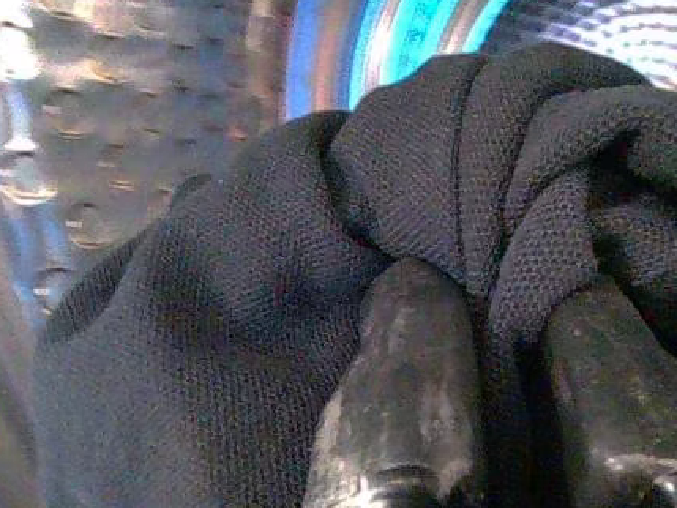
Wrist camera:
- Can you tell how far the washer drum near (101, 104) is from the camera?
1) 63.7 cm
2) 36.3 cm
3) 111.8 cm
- 2
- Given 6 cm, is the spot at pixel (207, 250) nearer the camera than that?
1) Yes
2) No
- 2
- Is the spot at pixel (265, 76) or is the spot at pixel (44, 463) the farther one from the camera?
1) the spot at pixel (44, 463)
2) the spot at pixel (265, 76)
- 2
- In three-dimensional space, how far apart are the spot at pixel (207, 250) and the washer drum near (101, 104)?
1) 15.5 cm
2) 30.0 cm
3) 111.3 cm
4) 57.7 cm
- 2
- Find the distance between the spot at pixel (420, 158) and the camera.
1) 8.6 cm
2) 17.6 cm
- 1
